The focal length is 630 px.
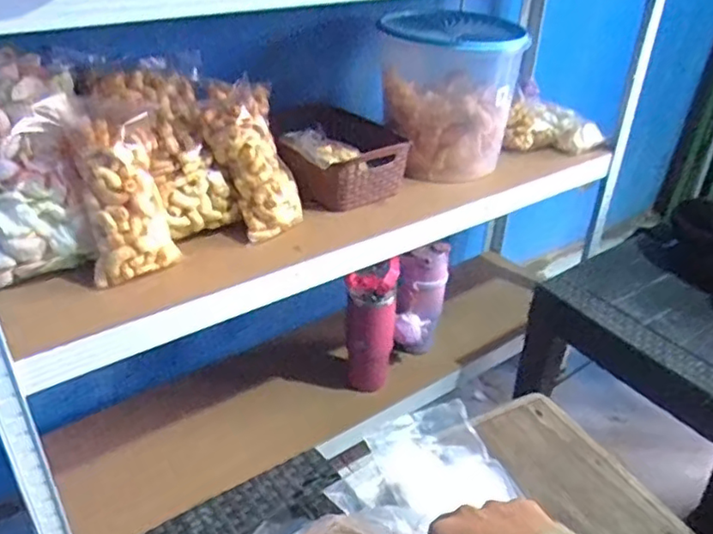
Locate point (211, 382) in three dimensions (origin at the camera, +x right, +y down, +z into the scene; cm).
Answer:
(-28.0, 22.3, 122.0)

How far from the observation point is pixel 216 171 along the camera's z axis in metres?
0.902

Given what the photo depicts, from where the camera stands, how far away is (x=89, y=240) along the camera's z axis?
80.3 centimetres

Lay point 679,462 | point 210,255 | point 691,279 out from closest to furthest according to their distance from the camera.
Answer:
point 210,255 < point 691,279 < point 679,462

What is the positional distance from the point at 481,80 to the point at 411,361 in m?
0.572

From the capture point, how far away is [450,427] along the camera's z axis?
0.814 metres

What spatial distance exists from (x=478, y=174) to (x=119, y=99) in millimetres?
631

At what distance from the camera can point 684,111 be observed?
2.108 meters

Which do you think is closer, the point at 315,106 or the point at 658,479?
the point at 315,106

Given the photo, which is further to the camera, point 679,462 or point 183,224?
point 679,462

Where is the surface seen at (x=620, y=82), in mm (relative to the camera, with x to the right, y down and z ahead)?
(539, -375, 1271)

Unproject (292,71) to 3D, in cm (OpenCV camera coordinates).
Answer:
(-11.5, -34.9, 112.3)

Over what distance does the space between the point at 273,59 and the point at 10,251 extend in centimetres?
54.7

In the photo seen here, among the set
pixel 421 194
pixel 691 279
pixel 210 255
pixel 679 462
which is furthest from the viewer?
pixel 679 462

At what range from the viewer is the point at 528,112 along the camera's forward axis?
125.1 centimetres

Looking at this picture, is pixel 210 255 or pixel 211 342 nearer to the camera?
pixel 210 255

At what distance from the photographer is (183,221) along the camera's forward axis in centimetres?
88.9

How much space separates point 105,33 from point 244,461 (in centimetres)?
80.0

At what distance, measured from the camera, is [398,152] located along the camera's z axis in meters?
1.033

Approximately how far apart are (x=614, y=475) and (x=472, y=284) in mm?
925

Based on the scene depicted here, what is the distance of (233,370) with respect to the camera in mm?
1235

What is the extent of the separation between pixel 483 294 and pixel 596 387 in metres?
0.373

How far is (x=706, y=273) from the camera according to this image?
1161 millimetres
